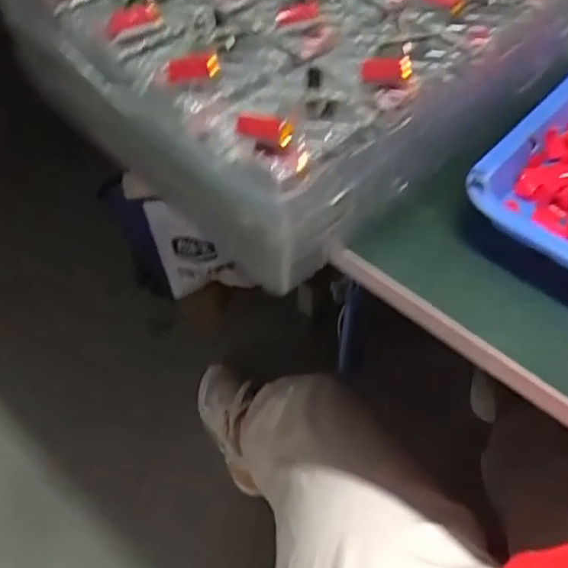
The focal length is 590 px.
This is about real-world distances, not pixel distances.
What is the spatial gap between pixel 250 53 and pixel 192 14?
0.060 meters

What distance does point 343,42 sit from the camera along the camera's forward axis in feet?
1.256

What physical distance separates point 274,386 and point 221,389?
233 millimetres

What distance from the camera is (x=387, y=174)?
37.2 cm

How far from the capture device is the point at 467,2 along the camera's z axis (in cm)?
39.7

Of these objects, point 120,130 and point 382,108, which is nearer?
point 382,108

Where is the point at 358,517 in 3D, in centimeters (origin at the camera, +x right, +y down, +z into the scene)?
(5.6, 17.4, 45.0)

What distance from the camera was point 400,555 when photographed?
16.52 inches

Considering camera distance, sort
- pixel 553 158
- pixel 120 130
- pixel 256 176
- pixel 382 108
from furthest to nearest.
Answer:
1. pixel 553 158
2. pixel 120 130
3. pixel 382 108
4. pixel 256 176

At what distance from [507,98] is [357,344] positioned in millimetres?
318

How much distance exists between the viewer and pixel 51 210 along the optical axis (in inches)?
52.28

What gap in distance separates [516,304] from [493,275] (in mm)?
24

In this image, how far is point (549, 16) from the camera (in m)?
0.425

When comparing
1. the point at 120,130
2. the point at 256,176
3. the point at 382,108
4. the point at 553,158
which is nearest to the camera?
the point at 256,176

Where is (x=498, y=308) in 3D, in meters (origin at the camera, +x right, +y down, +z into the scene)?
(0.144, 0.016, 0.388)

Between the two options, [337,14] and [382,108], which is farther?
[337,14]

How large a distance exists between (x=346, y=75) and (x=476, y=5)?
127 mm

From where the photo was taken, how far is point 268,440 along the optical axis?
25.09 inches

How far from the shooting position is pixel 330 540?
44.9 cm

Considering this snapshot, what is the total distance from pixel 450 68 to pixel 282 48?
111mm

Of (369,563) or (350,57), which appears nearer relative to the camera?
(350,57)

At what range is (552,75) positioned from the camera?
47.0 centimetres

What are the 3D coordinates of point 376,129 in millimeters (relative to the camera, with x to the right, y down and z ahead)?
(56, -94, 351)
